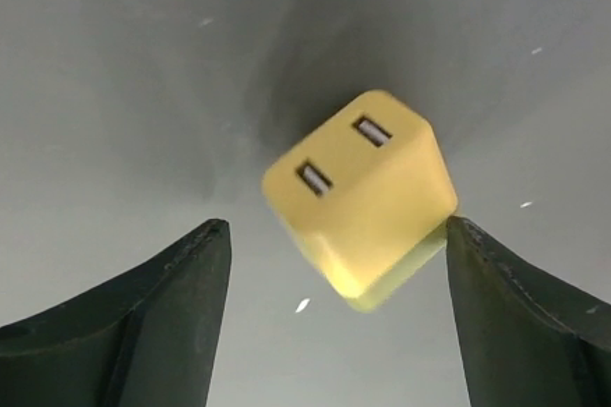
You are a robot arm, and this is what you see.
* **the yellow cube-shaped charger plug range from camera:** 12 centimetres
